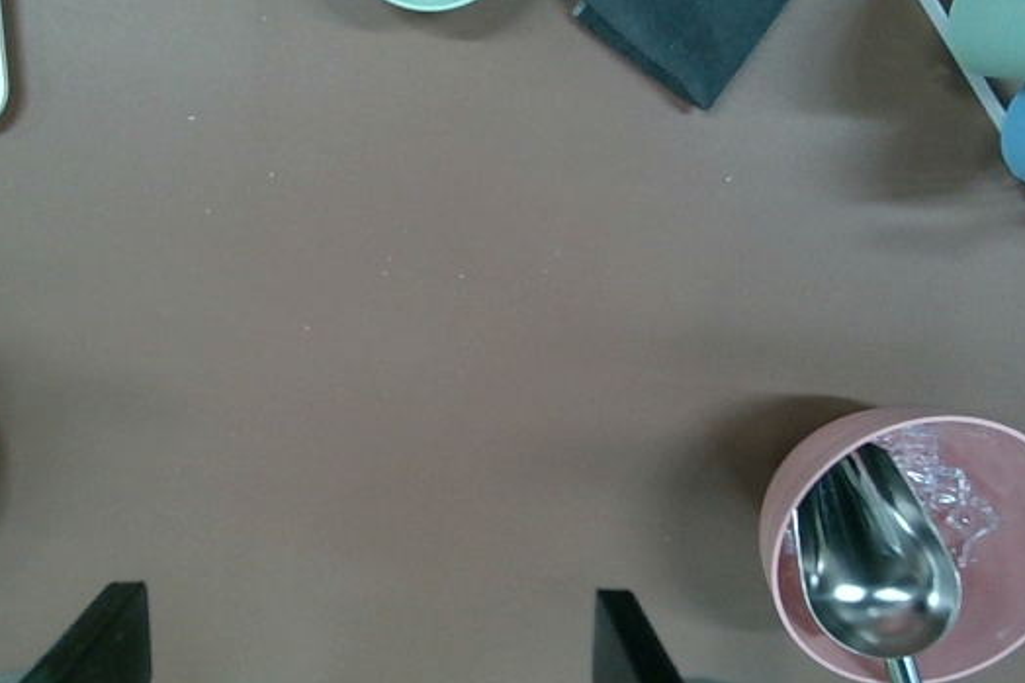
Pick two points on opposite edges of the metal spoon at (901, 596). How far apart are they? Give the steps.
True span: about 9.4 cm
Opposite edges: (833, 637), (954, 566)
Span in pixels = sqrt((954 - 833)^2 + (637 - 566)^2) = 140 px
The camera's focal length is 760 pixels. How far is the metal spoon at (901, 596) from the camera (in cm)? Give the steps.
Depth = focal length * true span / span in pixels = 760 * 9.4 / 140 = 51.0 cm
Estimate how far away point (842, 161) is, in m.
0.523
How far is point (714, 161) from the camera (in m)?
0.524
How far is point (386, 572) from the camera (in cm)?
60.7
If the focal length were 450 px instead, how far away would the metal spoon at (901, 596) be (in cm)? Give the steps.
Depth = focal length * true span / span in pixels = 450 * 9.4 / 140 = 30.2 cm
